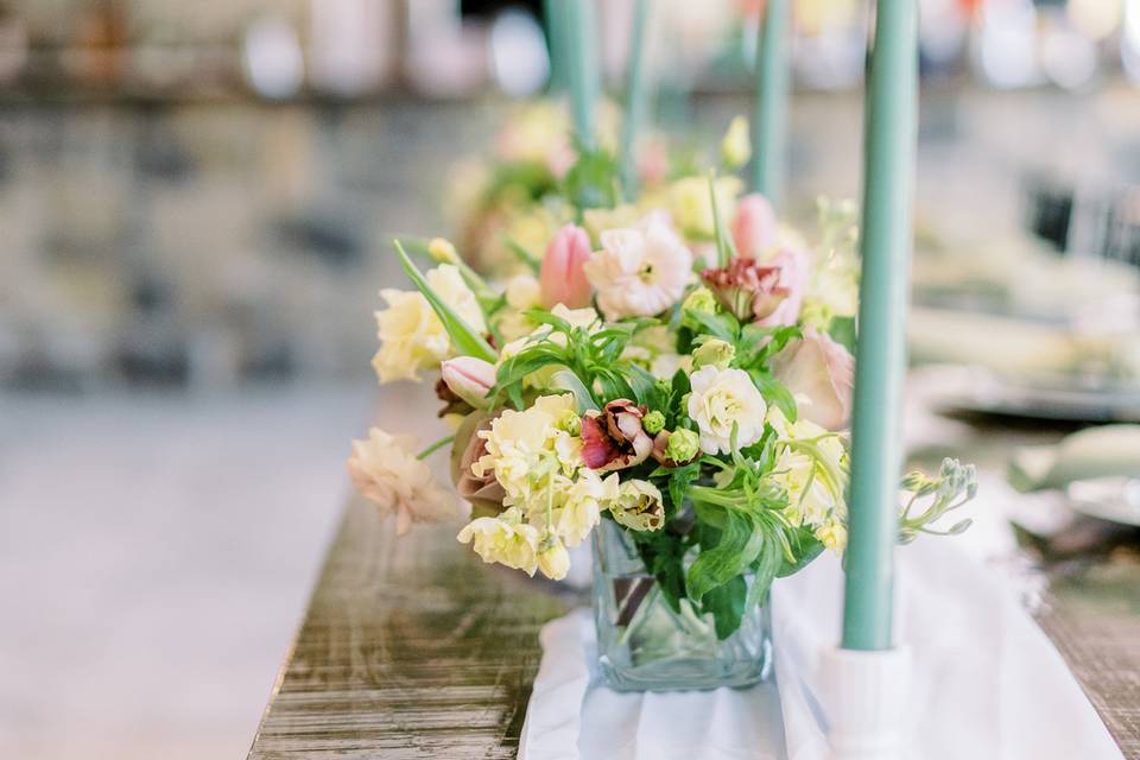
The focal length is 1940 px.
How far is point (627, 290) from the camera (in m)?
1.037
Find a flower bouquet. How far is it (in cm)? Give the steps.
Pixel: (648, 416)
Edge pixels: (397, 249), (957, 530)
Size in the image = √((957 − 397)² + (530 − 249)²) = 627 px
Physical size ≈ 32.5 cm
Distance from the camera = focal length × physical size / size in the image = 1940 × 32.5 / 627 = 100.6 cm
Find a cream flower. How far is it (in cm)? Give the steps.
Pixel: (422, 325)
Edge pixels: (377, 374), (463, 282)
Size in the image = √((463 − 377)² + (374 − 282)²) = 126 px
Physical size ≈ 6.9 cm
Distance from the camera = focal length × physical size / size in the image = 1940 × 6.9 / 126 = 106.2 cm
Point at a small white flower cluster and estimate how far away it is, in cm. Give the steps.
Pixel: (544, 489)
Edge pixels: (532, 572), (556, 397)
Size in the image = √((556 − 532)² + (572 − 397)²) = 177 px
Physical size ≈ 8.6 cm
Distance from the camera = focal length × physical size / size in the image = 1940 × 8.6 / 177 = 94.3 cm
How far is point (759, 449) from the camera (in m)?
0.966
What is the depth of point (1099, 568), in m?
1.231
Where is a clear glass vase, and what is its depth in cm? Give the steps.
Pixel: (663, 629)
Edge pixels: (594, 584), (755, 682)
Size in the image = √((755 − 594)² + (682 − 584)²) = 188 px
Physical size ≈ 10.1 cm
Distance from the camera = focal length × physical size / size in the image = 1940 × 10.1 / 188 = 104.2 cm
